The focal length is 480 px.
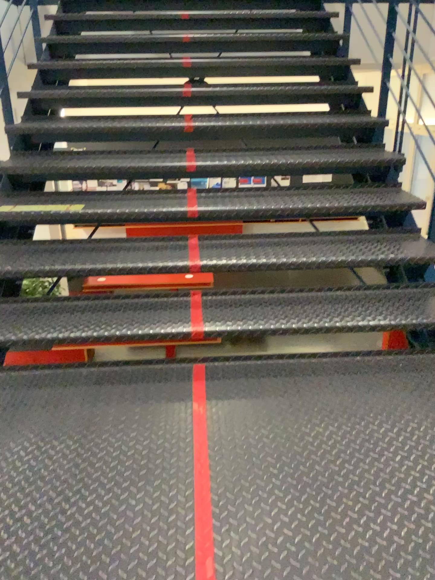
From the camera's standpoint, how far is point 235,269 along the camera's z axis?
86.1 inches

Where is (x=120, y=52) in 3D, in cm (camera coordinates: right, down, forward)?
(-66, -158, 330)

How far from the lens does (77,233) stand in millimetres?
2379

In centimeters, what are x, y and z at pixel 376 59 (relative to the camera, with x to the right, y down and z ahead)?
(101, -142, 306)

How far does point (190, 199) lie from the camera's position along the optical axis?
2.37 meters

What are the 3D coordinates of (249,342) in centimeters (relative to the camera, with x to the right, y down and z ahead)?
(13, 24, 195)

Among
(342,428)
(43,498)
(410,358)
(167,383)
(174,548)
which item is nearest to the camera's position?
(174,548)

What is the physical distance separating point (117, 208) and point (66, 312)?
64 cm

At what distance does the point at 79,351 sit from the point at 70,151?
1.34 metres

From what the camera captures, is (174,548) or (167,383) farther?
(167,383)

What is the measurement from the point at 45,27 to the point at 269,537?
3611 millimetres

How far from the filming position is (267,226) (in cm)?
236

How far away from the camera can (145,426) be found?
5.23ft

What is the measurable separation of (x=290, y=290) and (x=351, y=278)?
0.32 metres

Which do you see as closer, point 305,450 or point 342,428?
point 305,450

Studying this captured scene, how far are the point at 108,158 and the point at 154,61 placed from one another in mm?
988

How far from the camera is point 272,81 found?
3109 millimetres

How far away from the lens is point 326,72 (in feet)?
10.3

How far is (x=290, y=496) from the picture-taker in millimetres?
1312

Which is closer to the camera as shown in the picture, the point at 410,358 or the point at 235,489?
the point at 235,489

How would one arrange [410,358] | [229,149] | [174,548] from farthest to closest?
[229,149] > [410,358] > [174,548]

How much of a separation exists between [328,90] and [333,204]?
1035 mm

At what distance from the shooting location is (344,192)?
2434mm
